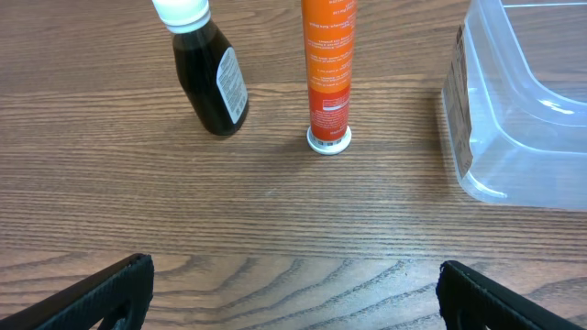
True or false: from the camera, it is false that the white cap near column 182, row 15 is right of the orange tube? true
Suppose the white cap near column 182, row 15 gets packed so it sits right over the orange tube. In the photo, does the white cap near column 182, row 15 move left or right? right
